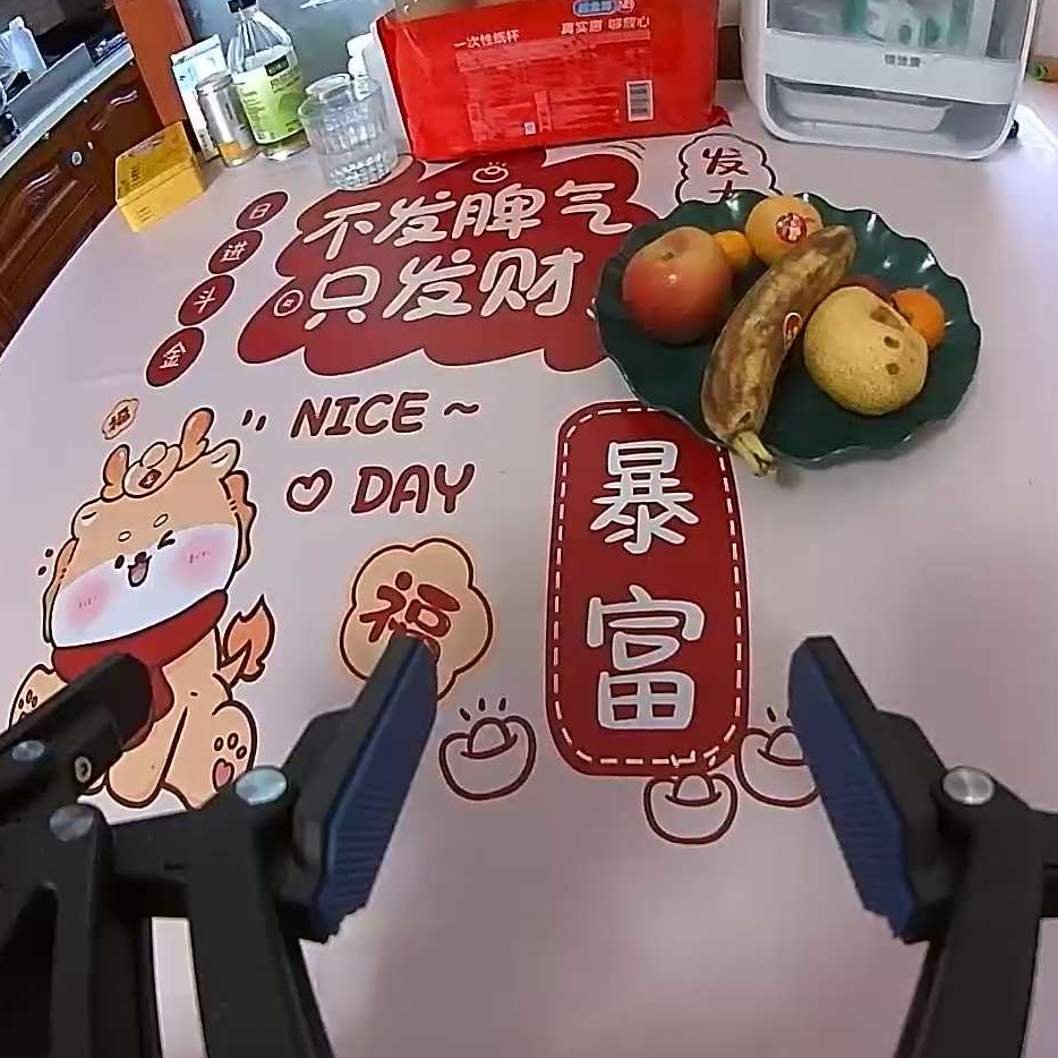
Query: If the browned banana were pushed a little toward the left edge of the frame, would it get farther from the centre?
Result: no
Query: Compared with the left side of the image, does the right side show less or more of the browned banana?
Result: more
